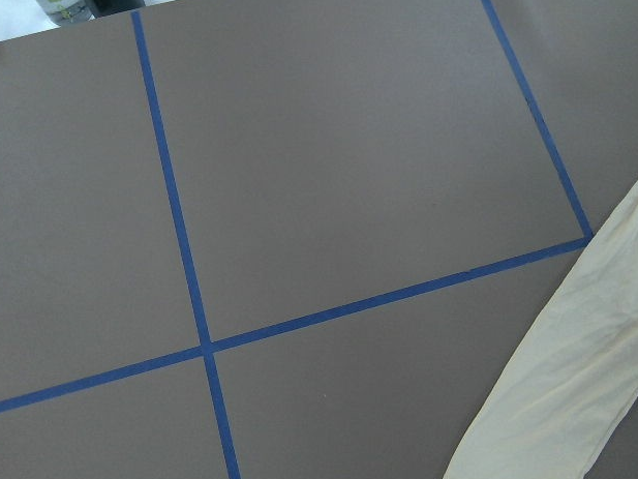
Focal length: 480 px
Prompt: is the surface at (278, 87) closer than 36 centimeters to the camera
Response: nope

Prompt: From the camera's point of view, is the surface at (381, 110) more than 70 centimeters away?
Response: nope

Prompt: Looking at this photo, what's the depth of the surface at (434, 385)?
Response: 46 centimeters

